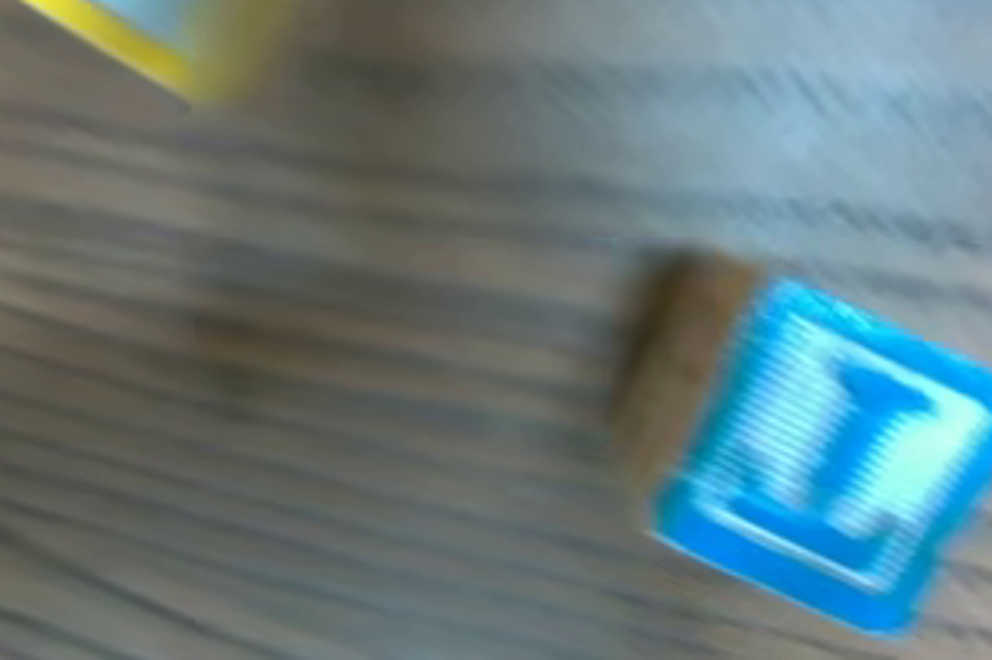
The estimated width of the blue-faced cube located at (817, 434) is 2.9 cm.
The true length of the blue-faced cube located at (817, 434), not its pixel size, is 4.3 cm.
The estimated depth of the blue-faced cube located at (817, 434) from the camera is 10.6 cm.
